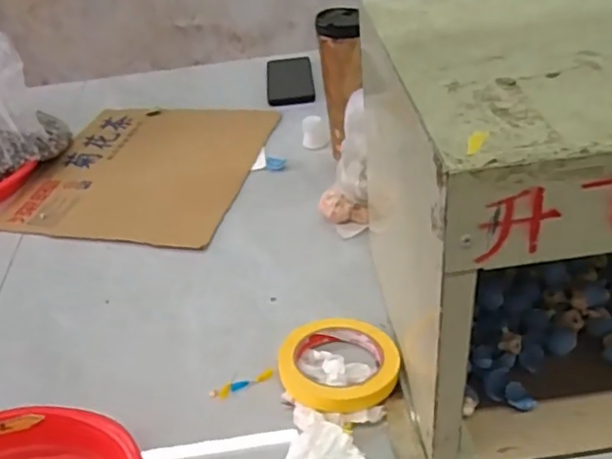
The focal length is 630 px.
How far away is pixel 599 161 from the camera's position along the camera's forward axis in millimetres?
333

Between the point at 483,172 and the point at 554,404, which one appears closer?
the point at 483,172

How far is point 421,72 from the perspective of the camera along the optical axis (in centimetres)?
42.1

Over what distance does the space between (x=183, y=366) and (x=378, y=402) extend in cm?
19.0

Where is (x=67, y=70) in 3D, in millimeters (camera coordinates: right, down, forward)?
(-825, -550, 2200)

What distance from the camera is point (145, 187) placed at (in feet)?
2.825

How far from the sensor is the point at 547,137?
1.133ft

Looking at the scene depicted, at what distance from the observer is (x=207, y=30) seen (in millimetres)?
2185

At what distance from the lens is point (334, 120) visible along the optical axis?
808 mm

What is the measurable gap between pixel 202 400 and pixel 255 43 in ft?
5.935

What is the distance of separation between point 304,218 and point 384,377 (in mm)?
270

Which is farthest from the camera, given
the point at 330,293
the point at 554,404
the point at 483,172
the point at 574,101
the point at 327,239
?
the point at 327,239

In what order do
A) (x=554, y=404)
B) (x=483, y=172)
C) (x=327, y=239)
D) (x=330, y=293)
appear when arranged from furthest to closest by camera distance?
(x=327, y=239), (x=330, y=293), (x=554, y=404), (x=483, y=172)

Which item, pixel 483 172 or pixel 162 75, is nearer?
pixel 483 172

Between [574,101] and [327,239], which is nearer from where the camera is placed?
[574,101]

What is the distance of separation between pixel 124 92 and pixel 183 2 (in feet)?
3.925

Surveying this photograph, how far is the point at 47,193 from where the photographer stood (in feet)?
2.839

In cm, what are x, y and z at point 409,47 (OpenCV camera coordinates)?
(7.4, -13.0, 45.3)

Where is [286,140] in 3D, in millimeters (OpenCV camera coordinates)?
(-27, -129, 916)

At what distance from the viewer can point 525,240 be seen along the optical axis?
361mm

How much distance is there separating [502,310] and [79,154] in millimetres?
647

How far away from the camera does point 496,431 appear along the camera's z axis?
504 millimetres

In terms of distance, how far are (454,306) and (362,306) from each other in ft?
0.869
